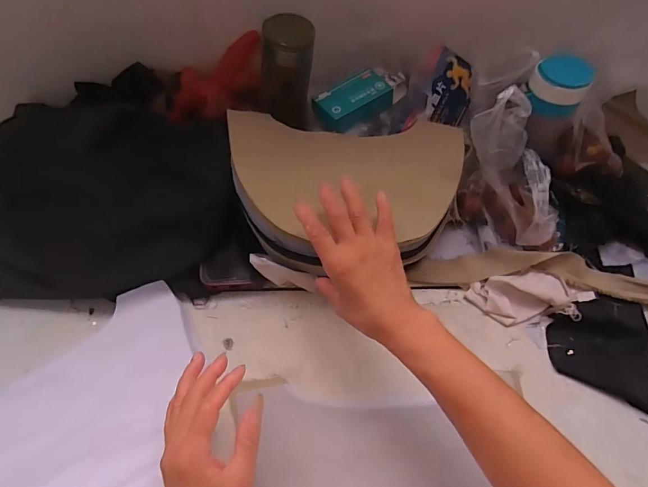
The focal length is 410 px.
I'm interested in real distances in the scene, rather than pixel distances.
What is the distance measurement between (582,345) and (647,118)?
48.4cm

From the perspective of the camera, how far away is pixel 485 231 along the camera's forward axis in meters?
0.528

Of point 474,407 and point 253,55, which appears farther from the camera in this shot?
point 253,55

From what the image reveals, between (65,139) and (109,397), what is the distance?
1.040 feet

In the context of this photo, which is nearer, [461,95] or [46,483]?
[46,483]

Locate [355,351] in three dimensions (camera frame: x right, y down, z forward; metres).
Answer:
(0.035, 0.120, 0.453)

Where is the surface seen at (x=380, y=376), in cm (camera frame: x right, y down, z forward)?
(6.1, 14.3, 43.8)

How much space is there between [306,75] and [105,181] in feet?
0.934

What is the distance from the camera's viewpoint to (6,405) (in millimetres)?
391

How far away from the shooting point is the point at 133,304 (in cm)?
44.6

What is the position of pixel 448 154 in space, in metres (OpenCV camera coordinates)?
(0.148, -0.106, 0.484)

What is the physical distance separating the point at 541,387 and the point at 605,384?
0.251 feet

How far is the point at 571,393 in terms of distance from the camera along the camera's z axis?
435 millimetres

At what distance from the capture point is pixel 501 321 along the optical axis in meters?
0.481

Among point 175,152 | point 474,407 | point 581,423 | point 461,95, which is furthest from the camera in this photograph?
point 461,95

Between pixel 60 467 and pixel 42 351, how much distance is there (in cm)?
12.1

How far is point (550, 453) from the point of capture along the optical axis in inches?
11.01

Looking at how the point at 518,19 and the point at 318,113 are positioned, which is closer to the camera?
the point at 318,113

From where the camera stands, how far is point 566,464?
0.275m

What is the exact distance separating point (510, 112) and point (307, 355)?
1.140 ft

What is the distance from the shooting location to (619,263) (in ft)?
1.726

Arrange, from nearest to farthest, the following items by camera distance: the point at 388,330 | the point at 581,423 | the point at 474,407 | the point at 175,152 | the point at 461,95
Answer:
1. the point at 474,407
2. the point at 388,330
3. the point at 581,423
4. the point at 175,152
5. the point at 461,95

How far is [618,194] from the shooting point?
1.876ft
